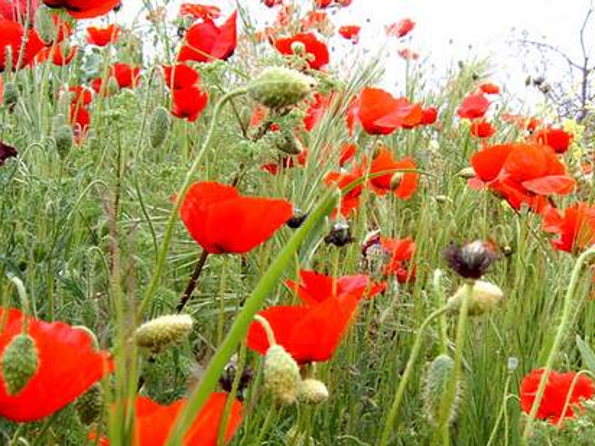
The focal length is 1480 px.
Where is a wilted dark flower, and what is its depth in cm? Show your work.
Location: (471, 259)
Opposite edges: (445, 259), (497, 256)
Span in the image = sqrt((497 - 445)^2 + (259 - 256)^2) = 52 px
True span: about 1.7 cm
Distance = focal length * true span / span in the image = 1480 * 1.7 / 52 = 48.4 cm
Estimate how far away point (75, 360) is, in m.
0.453
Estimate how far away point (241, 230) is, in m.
0.572
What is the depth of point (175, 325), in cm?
48.5
